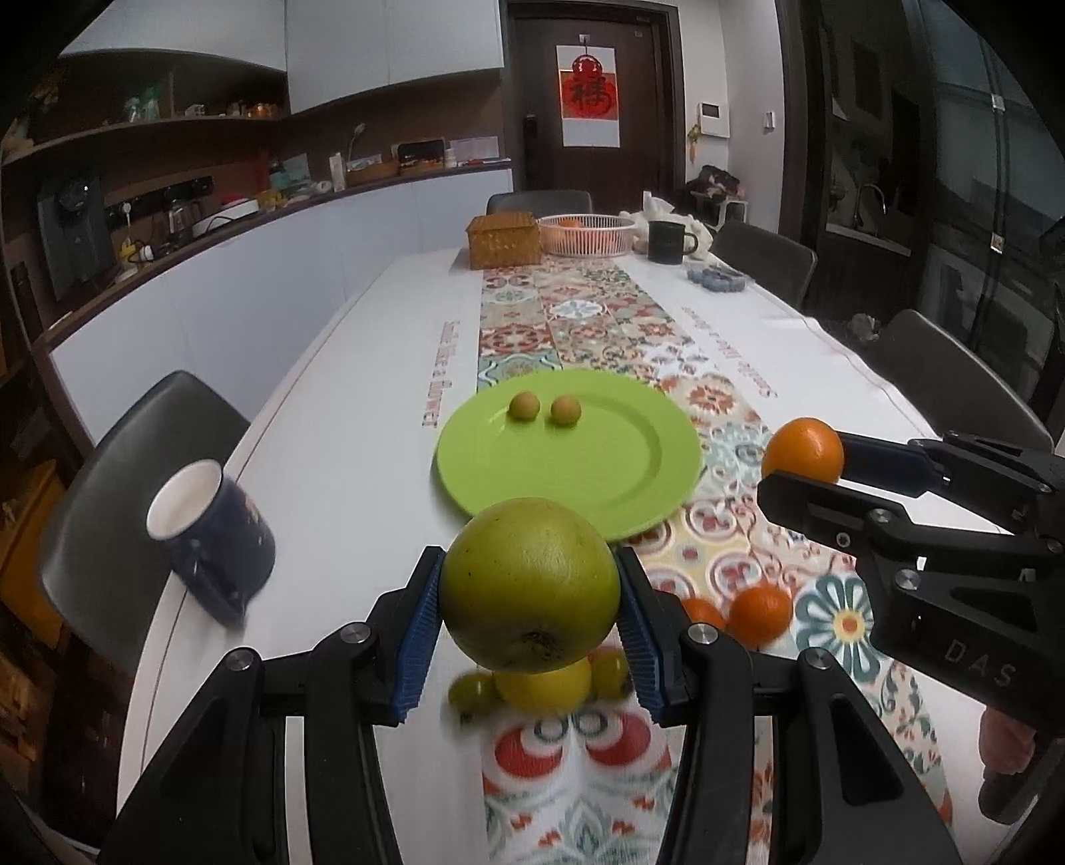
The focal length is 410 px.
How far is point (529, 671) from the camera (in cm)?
10.1
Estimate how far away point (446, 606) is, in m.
0.10
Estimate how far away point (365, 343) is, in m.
0.58
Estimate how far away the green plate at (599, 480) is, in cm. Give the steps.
Actual size: about 22.3 cm
Opposite edges: (444, 424), (702, 475)
Apparent size = sqrt((702 - 444)^2 + (475 - 424)^2) = 263 px
Depth = focal length * actual size / apparent size = 410 * 22.3 / 263 = 34.8 cm
